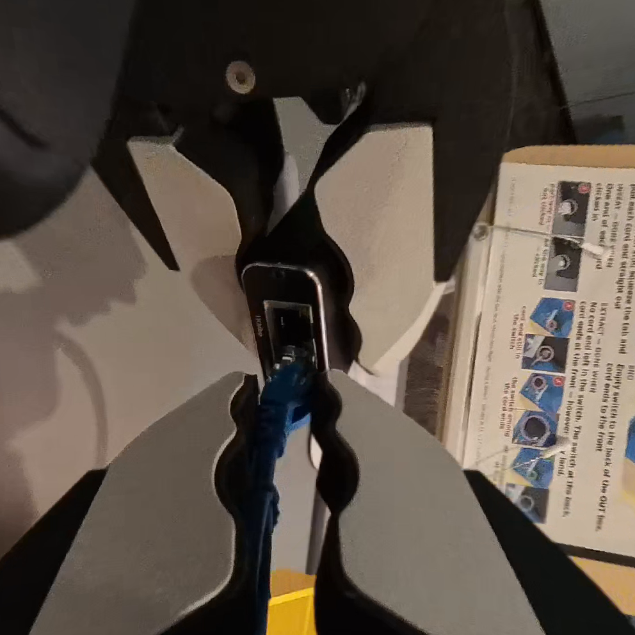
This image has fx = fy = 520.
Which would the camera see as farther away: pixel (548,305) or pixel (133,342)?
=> Pixel (548,305)
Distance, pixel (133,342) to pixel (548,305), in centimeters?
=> 30.2 centimetres
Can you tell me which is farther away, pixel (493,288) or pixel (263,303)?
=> Pixel (493,288)
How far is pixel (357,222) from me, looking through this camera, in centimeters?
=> 12.7 centimetres
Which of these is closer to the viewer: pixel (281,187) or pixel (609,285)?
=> Pixel (281,187)
